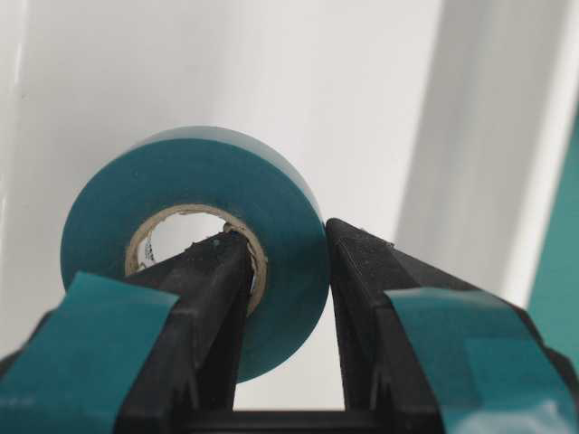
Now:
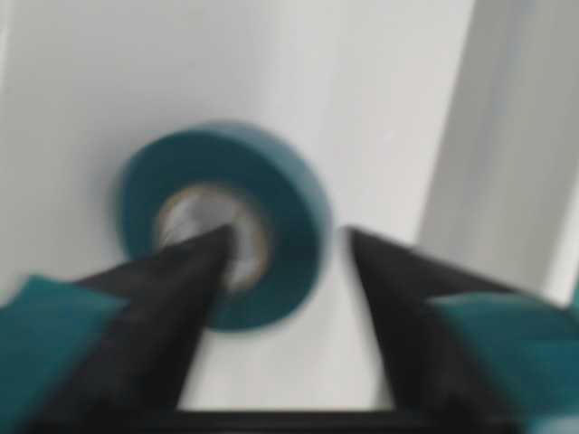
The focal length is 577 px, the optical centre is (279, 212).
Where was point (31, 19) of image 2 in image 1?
[49, 31]
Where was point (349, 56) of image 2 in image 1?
[334, 60]
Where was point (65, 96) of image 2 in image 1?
[79, 99]
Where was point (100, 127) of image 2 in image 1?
[111, 126]
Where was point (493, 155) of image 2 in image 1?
[465, 147]
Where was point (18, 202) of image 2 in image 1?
[37, 195]
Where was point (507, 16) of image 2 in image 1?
[475, 23]
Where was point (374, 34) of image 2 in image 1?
[355, 41]
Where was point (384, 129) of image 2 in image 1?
[366, 126]
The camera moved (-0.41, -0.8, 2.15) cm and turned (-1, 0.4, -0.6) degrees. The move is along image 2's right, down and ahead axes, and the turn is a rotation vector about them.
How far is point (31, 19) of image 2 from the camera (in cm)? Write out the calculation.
Same point in image 1: (49, 31)
Lens distortion: small
Without the rotation = (49, 31) rotated by (1, -0.4, 0.6) degrees = (45, 17)
Parallax in x = 45 − 31 = 14 px
Pixels from centre = 45 − 279 = -234 px
Depth = (focal length × move right − pixels from centre × move ahead) / parallax = (577 × (-0.41) − (-234) × 2.15) / 14 = (-236.57 − (-503.1)) / 14 = 266.53 / 14 = 19.0 cm
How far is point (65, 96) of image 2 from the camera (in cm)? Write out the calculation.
Same point in image 1: (79, 99)
Lens distortion: small
Without the rotation = (79, 99) rotated by (1, -0.4, 0.6) degrees = (75, 86)
Parallax in x = 75 − 65 = 10 px
Pixels from centre = 75 − 279 = -204 px
Depth = (focal length × move right − pixels from centre × move ahead) / parallax = (577 × (-0.41) − (-204) × 2.15) / 10 = (-236.57 − (-438.6)) / 10 = 202.03 / 10 = 20.2 cm
